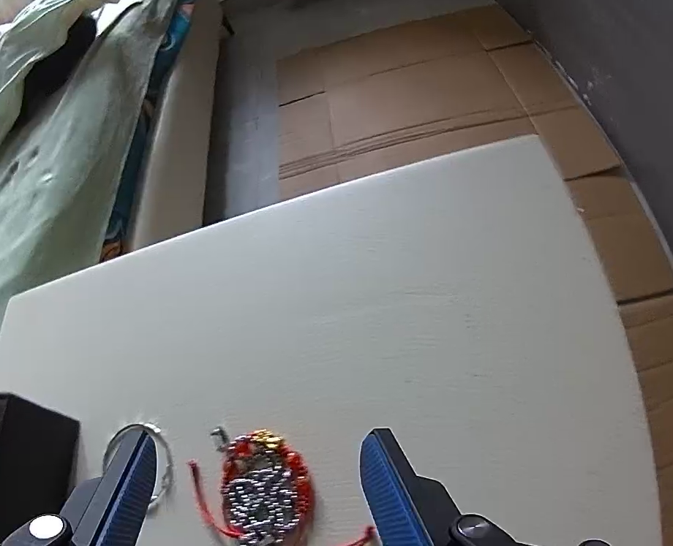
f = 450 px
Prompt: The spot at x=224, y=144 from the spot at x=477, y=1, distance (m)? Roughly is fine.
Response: 0.84 m.

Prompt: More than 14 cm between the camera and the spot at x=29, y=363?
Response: Yes.

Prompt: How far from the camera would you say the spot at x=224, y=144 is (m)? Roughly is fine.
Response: 1.06 m.

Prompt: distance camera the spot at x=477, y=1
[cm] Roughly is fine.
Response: 109 cm.

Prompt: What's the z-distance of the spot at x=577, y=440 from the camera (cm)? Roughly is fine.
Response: 15 cm.

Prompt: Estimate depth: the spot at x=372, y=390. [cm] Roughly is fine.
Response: 19 cm.

